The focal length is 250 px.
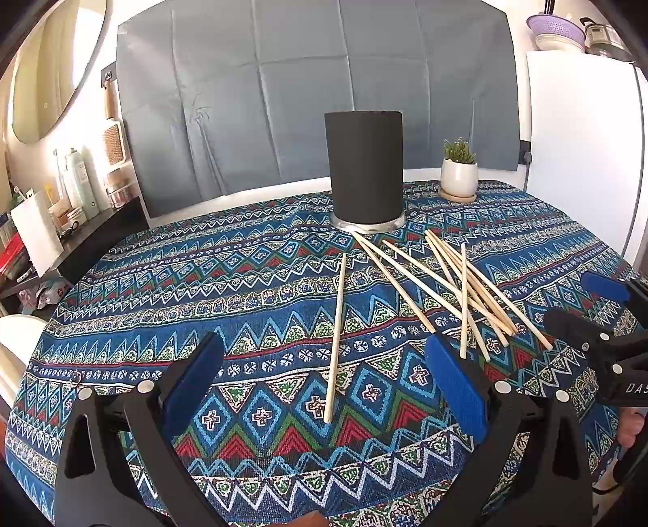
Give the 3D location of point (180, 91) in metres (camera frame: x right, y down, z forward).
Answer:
(-0.339, -0.414, 0.415)

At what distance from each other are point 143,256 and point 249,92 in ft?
1.372

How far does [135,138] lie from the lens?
448 mm

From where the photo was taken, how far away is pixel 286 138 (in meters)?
0.531

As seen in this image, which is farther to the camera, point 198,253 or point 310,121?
point 310,121

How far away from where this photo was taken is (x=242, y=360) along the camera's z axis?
181 millimetres

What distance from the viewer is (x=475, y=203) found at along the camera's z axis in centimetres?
41.4

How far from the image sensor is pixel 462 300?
0.195 metres

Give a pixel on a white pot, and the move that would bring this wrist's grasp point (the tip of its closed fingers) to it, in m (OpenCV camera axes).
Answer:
[459, 174], offset (0.256, -0.204, 0.267)

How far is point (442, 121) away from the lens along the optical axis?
539 millimetres

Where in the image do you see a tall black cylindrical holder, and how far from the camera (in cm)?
(367, 170), 29.9 cm

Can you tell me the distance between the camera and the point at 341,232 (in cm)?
34.8

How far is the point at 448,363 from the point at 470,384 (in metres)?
0.017

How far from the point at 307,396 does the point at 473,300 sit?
173mm

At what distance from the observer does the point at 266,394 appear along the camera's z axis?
15.5 cm

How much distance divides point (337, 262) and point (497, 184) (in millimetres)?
548

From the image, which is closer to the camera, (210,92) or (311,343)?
(311,343)

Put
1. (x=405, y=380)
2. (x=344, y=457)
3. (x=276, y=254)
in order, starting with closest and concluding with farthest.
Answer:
(x=344, y=457) < (x=405, y=380) < (x=276, y=254)

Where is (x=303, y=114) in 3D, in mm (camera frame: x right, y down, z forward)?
(-46, -347, 503)

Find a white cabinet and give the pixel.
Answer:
(583, 142)

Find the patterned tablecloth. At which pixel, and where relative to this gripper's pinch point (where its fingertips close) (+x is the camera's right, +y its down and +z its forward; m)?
[243, 284], offset (-0.088, -0.013, 0.138)
